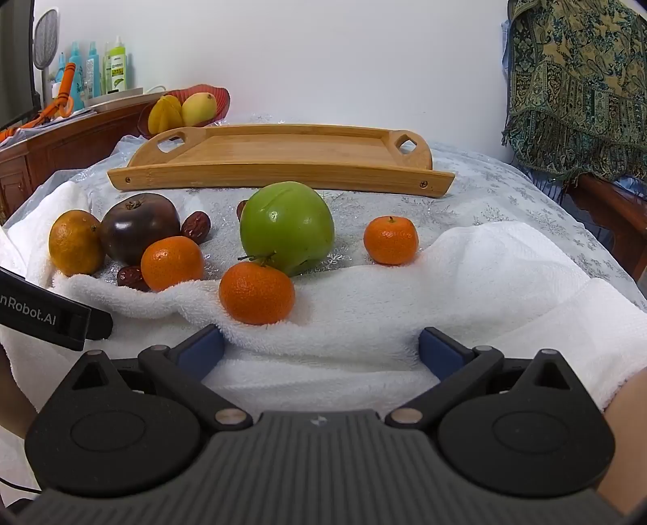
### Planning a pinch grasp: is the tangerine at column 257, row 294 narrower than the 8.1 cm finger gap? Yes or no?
yes

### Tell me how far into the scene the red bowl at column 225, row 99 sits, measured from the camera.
56.9 cm

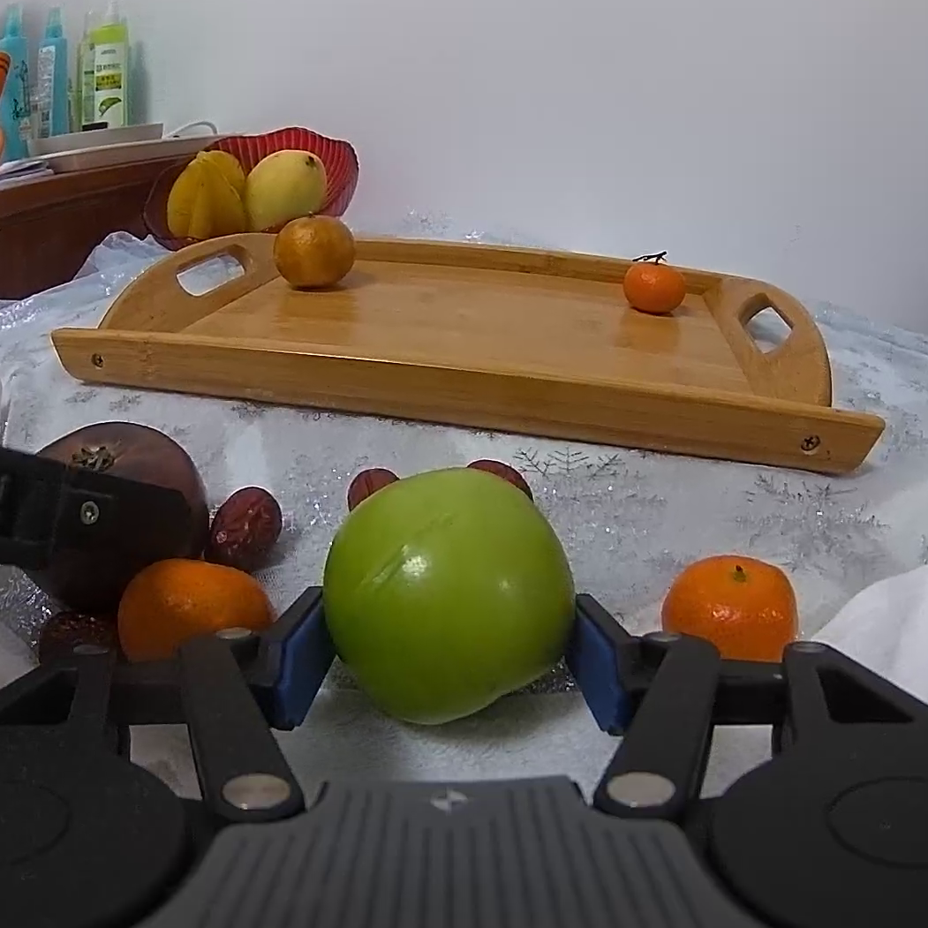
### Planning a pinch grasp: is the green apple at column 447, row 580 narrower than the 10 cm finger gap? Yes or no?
yes

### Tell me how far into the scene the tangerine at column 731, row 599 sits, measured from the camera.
14.8 cm

